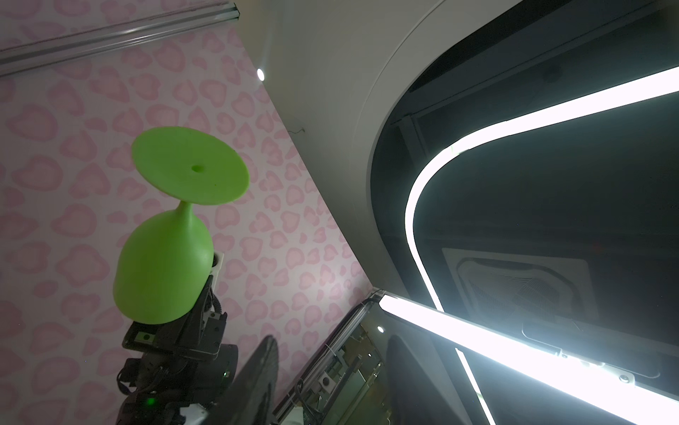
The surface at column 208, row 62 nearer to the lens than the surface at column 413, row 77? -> Yep.
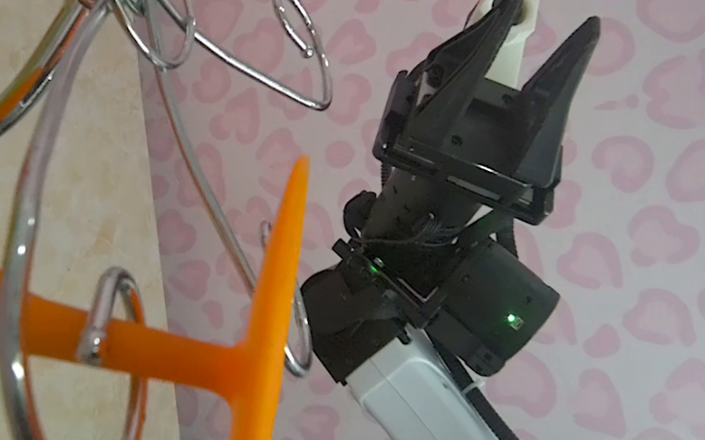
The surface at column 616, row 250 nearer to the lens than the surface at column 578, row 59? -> Nope.
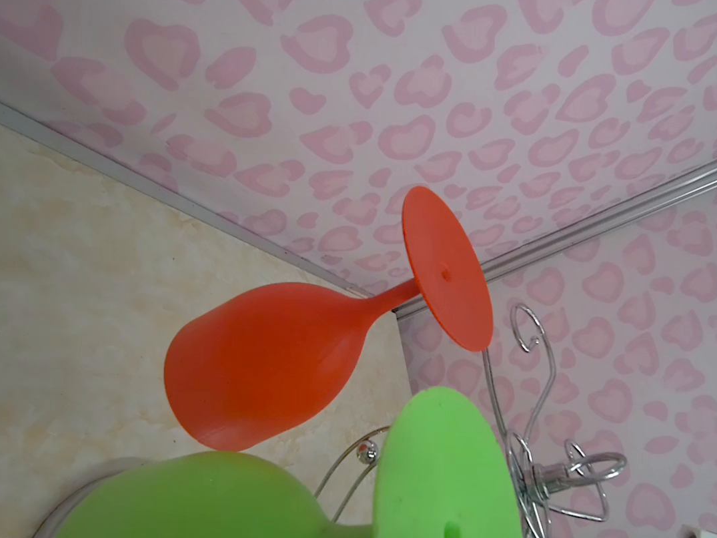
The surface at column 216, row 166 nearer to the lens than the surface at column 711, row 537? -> Nope.
